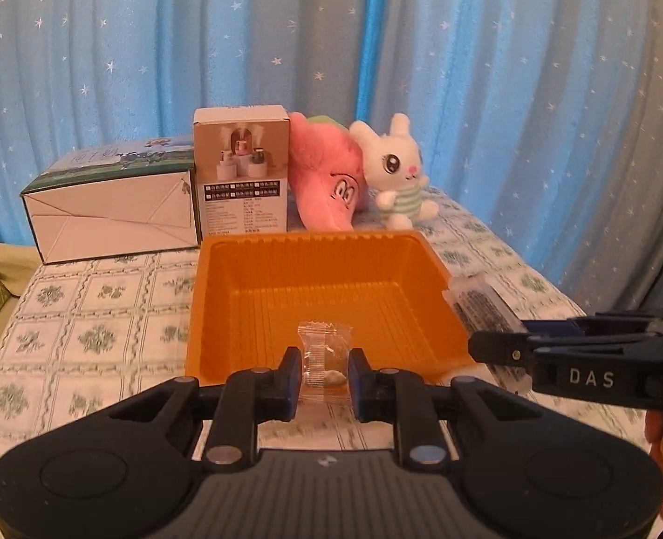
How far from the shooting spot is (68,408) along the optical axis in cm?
25.2

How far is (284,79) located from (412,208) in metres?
0.392

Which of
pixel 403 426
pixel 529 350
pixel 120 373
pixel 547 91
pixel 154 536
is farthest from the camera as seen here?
pixel 547 91

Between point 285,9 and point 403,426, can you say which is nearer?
point 403,426

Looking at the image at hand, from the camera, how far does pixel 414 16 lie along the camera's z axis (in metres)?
0.538

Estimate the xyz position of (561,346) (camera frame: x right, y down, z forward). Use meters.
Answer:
(0.110, 0.036, 0.136)

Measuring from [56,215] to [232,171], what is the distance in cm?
27.7

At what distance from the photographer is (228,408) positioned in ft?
0.250

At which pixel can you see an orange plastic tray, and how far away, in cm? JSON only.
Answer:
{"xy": [224, 303], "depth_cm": 37.2}

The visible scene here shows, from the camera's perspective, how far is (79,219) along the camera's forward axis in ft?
1.306

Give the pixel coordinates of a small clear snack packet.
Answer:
(324, 354)

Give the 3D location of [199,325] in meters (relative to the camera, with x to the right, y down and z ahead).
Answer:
(-0.115, 0.049, 0.285)

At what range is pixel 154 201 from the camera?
0.428 meters

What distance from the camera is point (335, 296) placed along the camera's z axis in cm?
42.9

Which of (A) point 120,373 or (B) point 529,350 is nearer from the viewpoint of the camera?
(B) point 529,350

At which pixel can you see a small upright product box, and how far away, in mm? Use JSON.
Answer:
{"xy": [242, 177], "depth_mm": 470}

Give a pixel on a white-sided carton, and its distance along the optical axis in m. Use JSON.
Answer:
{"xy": [112, 209], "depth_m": 0.412}

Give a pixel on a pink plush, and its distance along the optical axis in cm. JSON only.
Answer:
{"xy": [331, 181], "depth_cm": 52.2}

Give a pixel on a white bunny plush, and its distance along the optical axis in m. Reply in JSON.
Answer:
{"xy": [396, 163], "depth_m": 0.503}

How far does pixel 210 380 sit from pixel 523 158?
88.1 centimetres

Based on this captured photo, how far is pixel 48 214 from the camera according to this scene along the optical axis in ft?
1.227

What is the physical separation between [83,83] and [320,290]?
754mm

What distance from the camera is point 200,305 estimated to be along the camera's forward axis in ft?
0.995
